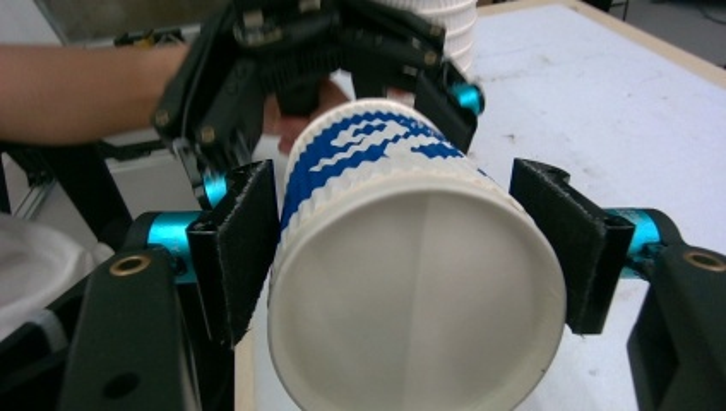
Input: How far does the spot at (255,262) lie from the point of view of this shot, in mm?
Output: Somewhere near 90 mm.
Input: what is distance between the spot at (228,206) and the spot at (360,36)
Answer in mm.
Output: 120 mm or so.
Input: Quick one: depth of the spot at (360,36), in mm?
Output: 169 mm.
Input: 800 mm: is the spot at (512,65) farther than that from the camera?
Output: No
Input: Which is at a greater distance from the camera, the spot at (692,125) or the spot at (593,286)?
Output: I think the spot at (692,125).
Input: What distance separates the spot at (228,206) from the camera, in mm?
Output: Maybe 81 mm.
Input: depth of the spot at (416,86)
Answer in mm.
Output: Around 162 mm.
